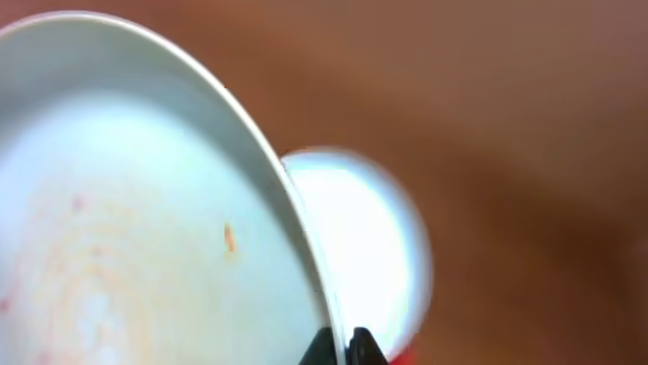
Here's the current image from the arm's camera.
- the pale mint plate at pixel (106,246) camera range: 13.5 centimetres
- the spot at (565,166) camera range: 62.6 centimetres
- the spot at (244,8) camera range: 44.0 centimetres
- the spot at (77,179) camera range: 13.9 centimetres
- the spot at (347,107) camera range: 45.5 centimetres
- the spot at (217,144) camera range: 12.0 centimetres
